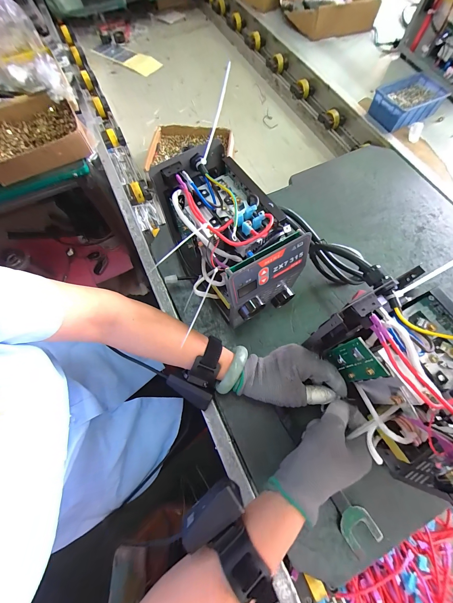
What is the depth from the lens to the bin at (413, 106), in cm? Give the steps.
Opposite edges: (371, 118), (447, 89)
Real size across the view ≈ 19.6 cm
Size in pixels = sqrt((447 - 371)^2 + (118 - 89)^2) = 81 px
Focal length ≈ 250 px
Depth = focal length * real size / size in pixels = 250 * 19.6 / 81 = 60.5 cm
